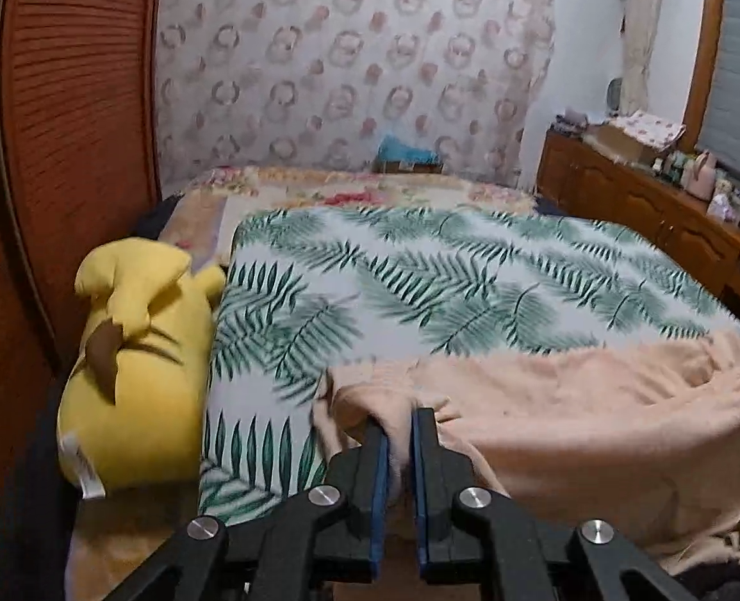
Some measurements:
Q1. Out of the spot at pixel 349,341 and the spot at pixel 331,152, which is closer in?
A1. the spot at pixel 349,341

Q2. What is the range offset of the spot at pixel 489,73 behind the spot at pixel 493,352 in centimeters?
A2. about 158.6cm

Q3. Say the depth of the peach garment located at 575,406. (Unit: centimeters)
A3. about 24.6cm

